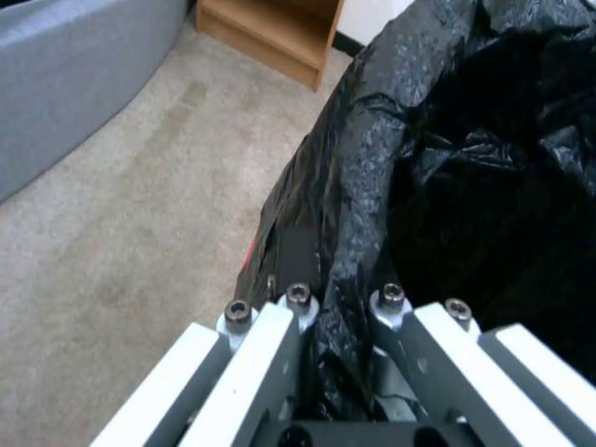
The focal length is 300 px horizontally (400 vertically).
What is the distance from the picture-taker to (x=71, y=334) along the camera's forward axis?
0.40 metres

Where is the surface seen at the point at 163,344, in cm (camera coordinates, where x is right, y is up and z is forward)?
(-19.1, -13.0, 43.0)

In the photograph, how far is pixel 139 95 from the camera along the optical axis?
0.68m

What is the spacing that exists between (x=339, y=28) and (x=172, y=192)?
85.4cm

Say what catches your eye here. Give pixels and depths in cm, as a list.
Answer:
- bin (472, 162): 19.3 cm

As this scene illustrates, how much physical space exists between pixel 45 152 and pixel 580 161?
2.162 ft

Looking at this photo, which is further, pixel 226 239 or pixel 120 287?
pixel 226 239

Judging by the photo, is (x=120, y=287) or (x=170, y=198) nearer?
(x=120, y=287)

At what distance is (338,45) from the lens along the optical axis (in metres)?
1.16

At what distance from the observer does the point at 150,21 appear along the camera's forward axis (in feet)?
2.14

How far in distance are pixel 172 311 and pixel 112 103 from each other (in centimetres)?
35.8

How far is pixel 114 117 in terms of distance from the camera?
2.029 feet

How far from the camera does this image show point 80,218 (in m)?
0.49

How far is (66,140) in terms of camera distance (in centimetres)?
52.0

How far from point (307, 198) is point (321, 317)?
4.8cm

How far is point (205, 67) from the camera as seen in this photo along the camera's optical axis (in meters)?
0.82

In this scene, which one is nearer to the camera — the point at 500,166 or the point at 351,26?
the point at 500,166

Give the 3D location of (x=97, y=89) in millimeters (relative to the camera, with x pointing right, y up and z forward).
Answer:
(-365, 181, 548)
